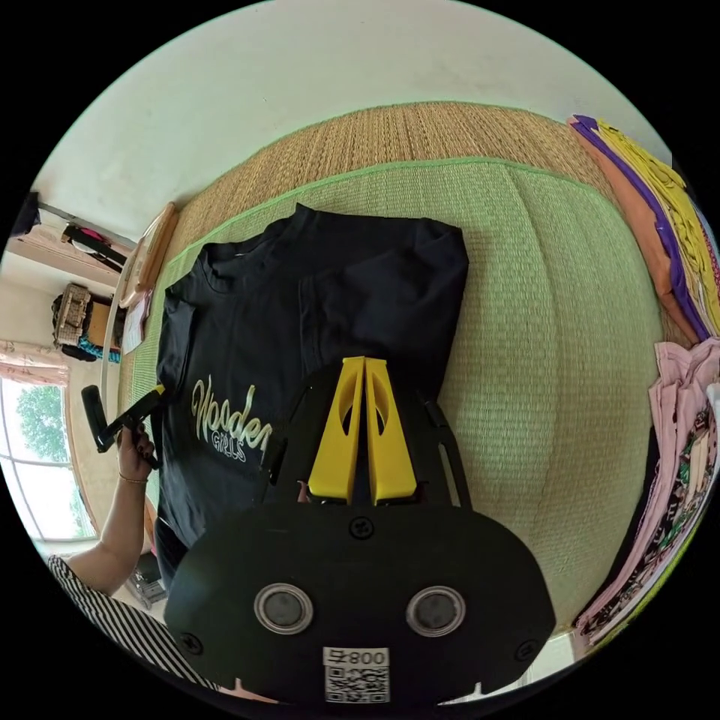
- the surface at (253, 300) to the surface at (316, 337) depth separation: 4.0 centimeters
- viewer distance to the surface at (302, 310): 24.0 centimeters
- the surface at (351, 320) range from camera: 21.8 centimeters
- the surface at (442, 240) z distance from camera: 18.1 centimeters
- sensor-to-surface at (532, 414) distance: 15.5 centimeters
- depth at the surface at (317, 192): 25.7 centimeters
- measured distance the surface at (317, 192) to the surface at (302, 310): 20.6 centimeters
